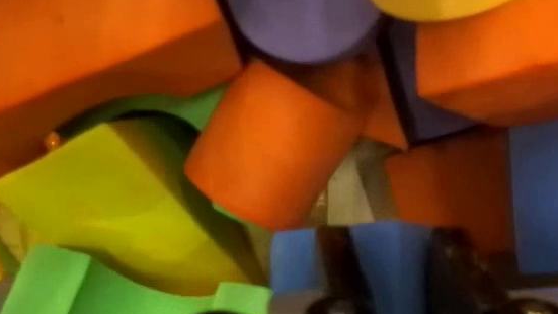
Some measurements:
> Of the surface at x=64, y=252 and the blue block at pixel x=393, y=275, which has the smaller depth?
blue block at pixel x=393, y=275
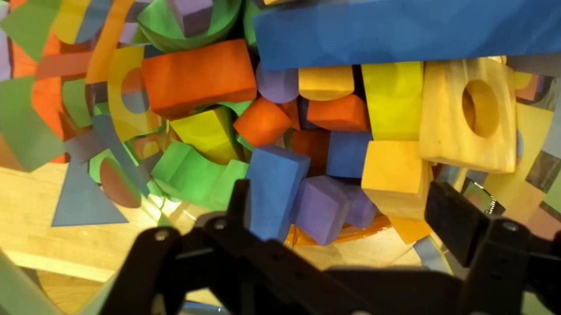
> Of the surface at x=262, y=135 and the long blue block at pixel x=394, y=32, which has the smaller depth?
long blue block at pixel x=394, y=32
